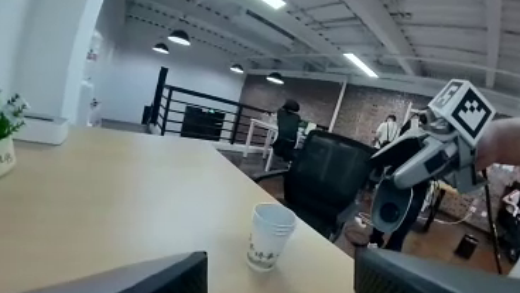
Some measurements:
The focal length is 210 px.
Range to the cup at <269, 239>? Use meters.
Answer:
~0.319 meters
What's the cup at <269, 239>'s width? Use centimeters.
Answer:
~6.3 centimeters
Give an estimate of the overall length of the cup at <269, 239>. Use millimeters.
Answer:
~119 millimeters
